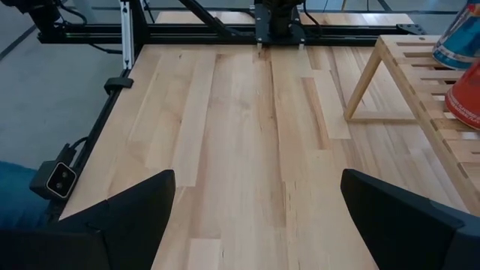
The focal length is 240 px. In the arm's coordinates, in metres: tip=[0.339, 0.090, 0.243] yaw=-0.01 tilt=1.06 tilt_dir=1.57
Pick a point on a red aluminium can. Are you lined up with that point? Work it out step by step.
Red aluminium can: at (462, 97)
Where the gripper would land if lowered vertically: below the picture
Offset right in the picture ~ 0.207 m
Offset up in the picture ~ 0.125 m
Picture right, in the arm's axes = (cos(yaw), sin(yaw)) = (cos(-0.01), sin(-0.01)) = (1.000, -0.010)
Picture up, in the arm's axes = (-sin(yaw), cos(yaw)) = (0.010, 1.000)
Move = offset right * picture right + offset up * picture up = 0.207 * (1.000, -0.010) + 0.125 * (0.010, 1.000) = (0.208, 0.123) m
Target = tip + move = (0.339, 0.090) + (0.208, 0.123) = (0.547, 0.213) m
Length of the move = sqrt(0.208**2 + 0.123**2) = 0.242 m
Lined up (within 0.02 m)? 0.242 >= 0.02, so no
